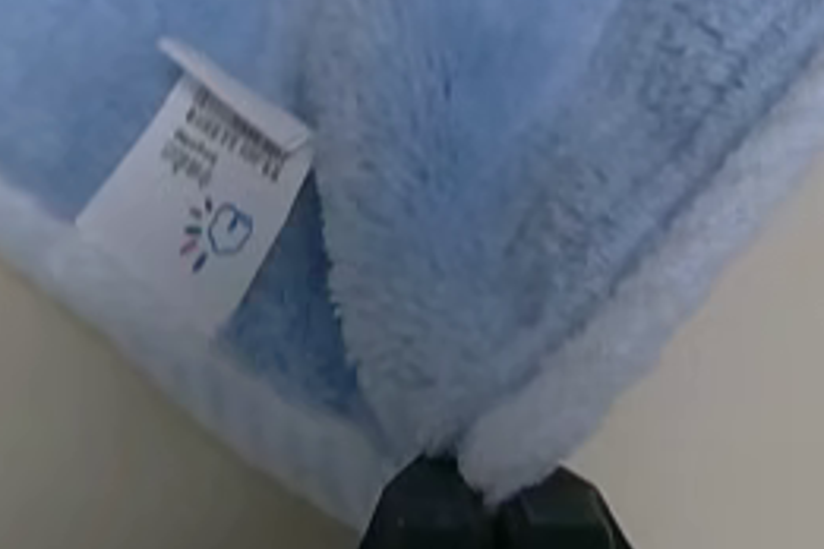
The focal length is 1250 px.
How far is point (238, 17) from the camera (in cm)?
14.2
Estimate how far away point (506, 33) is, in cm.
13.3
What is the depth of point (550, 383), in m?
0.11
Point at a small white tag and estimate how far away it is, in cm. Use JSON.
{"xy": [191, 187], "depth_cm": 13.8}
